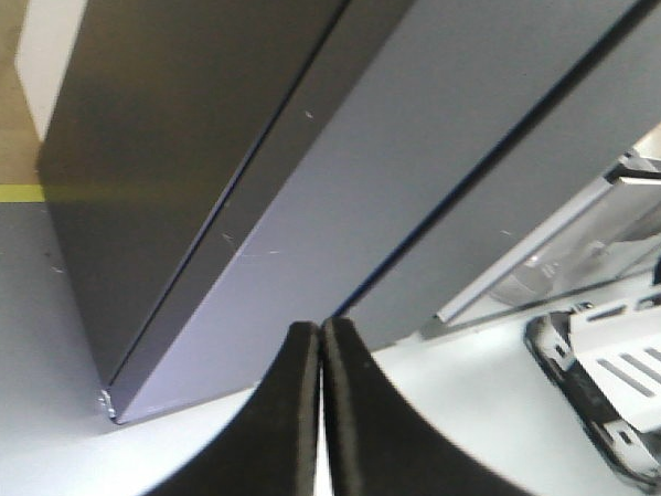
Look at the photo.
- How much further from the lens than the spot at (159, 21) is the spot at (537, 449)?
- 80.3 cm.
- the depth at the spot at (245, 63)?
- 69.5 cm.
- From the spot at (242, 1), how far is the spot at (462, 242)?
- 65.5 cm.
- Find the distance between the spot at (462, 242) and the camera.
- 112.4 cm.
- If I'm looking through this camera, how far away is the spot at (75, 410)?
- 106.0 cm.
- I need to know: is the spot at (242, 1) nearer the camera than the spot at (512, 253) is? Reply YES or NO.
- YES.
